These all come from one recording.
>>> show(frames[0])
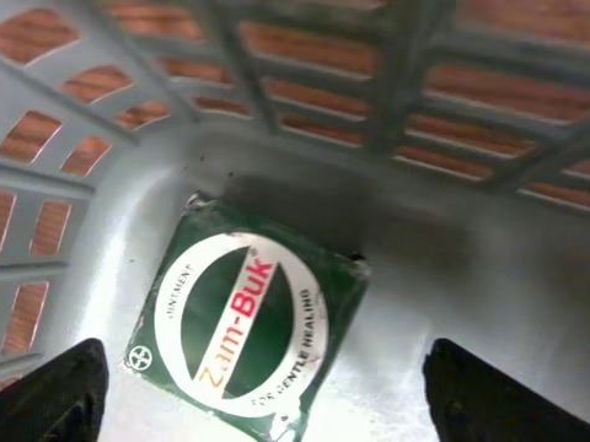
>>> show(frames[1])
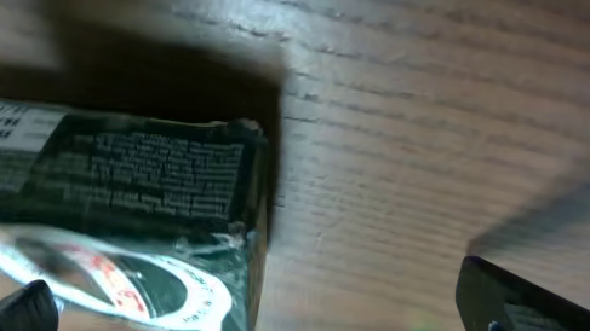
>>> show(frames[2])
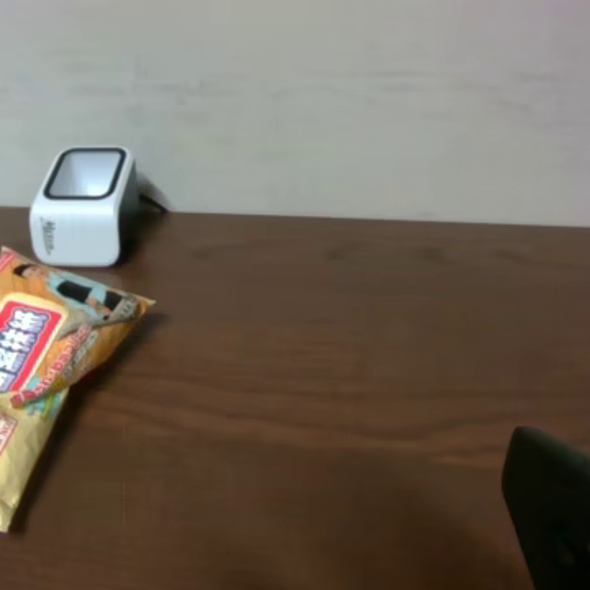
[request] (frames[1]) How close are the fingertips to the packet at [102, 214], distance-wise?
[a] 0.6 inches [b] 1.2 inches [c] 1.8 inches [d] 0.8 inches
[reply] [c] 1.8 inches
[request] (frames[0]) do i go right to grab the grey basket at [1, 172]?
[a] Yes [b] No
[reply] [b] No
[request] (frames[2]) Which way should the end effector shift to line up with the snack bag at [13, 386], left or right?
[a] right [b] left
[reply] [b] left
